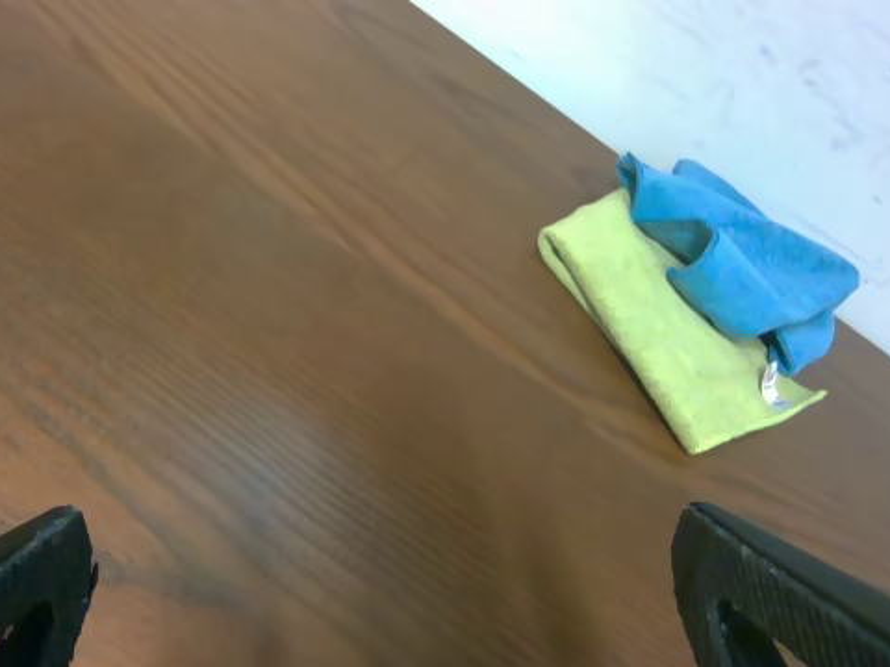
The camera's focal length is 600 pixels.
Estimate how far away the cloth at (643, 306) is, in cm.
38.7
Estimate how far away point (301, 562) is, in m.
0.218
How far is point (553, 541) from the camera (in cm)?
27.3
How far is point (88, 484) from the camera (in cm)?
20.1
